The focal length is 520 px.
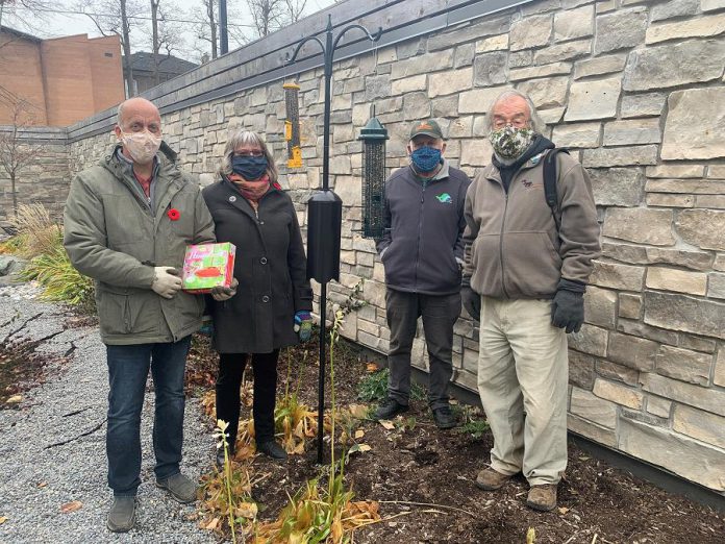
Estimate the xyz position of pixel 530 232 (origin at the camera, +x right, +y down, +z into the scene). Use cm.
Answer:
(85, -20, 261)

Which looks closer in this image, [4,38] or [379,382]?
[379,382]

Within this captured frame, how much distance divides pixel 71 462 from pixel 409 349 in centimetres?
235

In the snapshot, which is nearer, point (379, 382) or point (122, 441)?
point (122, 441)

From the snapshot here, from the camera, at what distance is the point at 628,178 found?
9.39ft

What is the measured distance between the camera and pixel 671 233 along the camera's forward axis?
8.89ft

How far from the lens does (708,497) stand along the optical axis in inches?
106

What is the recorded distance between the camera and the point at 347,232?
525cm

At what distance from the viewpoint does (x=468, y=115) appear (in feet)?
12.6

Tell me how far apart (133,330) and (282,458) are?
1.28 meters

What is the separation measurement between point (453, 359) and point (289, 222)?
1864mm

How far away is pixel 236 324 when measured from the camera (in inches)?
112

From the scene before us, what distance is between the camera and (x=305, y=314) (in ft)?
10.0

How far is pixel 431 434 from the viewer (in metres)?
3.55

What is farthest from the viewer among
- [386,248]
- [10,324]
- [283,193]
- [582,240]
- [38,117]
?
[38,117]

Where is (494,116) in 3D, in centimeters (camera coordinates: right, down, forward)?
(69, -81, 271)

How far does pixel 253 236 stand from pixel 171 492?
1.51 meters

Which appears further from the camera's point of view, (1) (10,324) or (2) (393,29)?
(1) (10,324)

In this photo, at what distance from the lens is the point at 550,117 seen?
3.22 m

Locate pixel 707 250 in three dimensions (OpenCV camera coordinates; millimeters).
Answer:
(1721, -106, 2582)

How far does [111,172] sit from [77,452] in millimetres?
2044

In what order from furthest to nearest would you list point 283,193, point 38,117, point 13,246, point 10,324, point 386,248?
point 38,117, point 13,246, point 10,324, point 386,248, point 283,193

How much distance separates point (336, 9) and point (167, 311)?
363 cm
